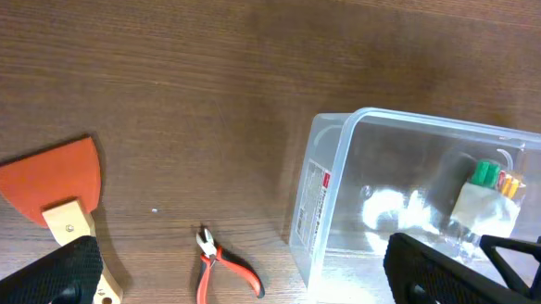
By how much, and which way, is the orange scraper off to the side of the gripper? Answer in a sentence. My estimate is 191 mm to the left.
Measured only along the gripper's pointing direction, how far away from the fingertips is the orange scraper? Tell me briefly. About 172 mm along the axis.
